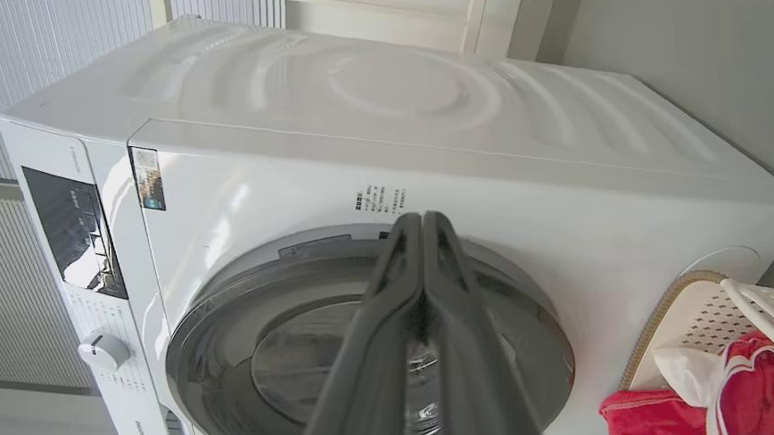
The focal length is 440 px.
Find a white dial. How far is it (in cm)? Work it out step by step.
Position in the image: (102, 349)
Endpoints: (85, 338), (121, 364)
Size in pixels = √((121 - 85)² + (364 - 338)²) = 44 px
Physical size ≈ 5.3 cm
Depth = focal length · physical size / size in pixels = 440 · 5.3 / 44 = 53.0 cm
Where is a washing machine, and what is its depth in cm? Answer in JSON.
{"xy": [225, 158], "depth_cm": 40.3}
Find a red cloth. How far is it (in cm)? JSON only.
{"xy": [763, 434], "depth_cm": 40.5}
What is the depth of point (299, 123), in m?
0.467
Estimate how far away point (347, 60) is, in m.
0.688
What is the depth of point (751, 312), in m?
0.370
